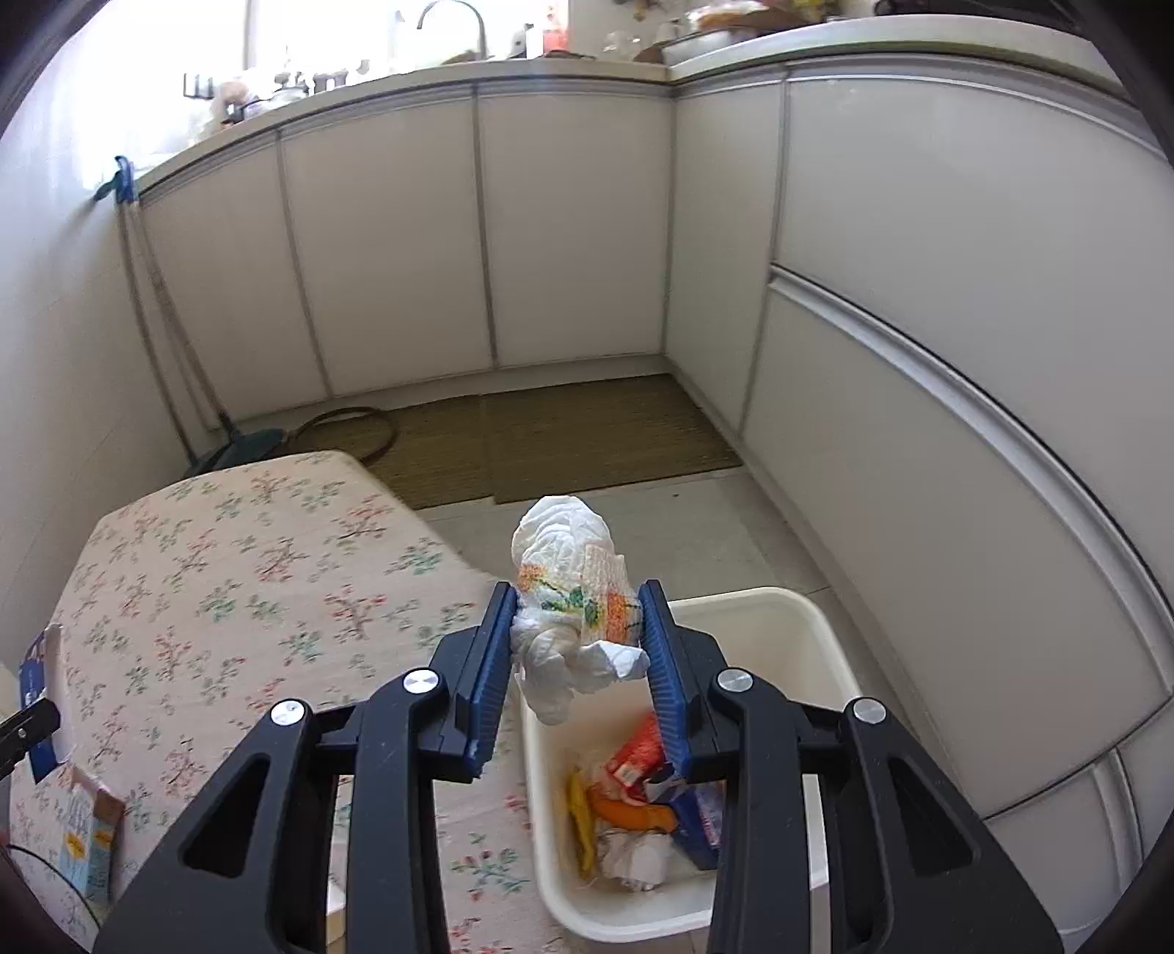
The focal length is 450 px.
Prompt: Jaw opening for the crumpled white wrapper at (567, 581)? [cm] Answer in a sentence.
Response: The true width of the crumpled white wrapper at (567, 581) is 3.0 centimetres.

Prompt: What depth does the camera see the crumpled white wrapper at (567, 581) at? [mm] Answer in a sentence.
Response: Relative to the camera, the crumpled white wrapper at (567, 581) sits at a depth of 109 millimetres.

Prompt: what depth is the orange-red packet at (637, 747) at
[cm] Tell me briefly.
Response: The orange-red packet at (637, 747) sits 38.4 centimetres from the camera.

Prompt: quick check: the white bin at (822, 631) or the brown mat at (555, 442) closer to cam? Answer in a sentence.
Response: Between the brown mat at (555, 442) and the white bin at (822, 631), the nearer to the camera turns out to be the white bin.

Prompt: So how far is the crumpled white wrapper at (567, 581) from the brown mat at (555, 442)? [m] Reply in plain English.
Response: Straight-line distance, the crumpled white wrapper at (567, 581) to the brown mat at (555, 442): 0.827 metres.

